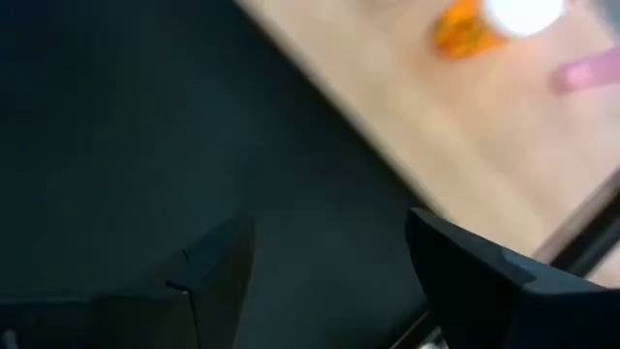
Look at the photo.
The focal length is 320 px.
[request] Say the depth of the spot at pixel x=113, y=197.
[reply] 0.254 meters
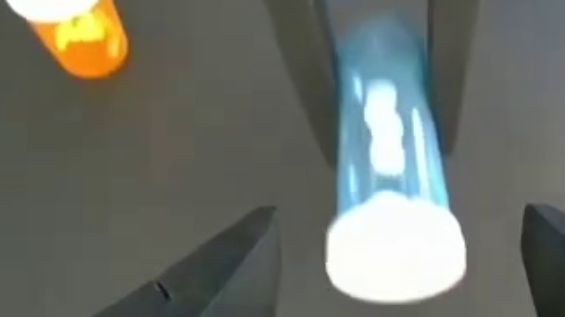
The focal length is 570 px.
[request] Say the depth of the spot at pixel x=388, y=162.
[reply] 0.111 meters
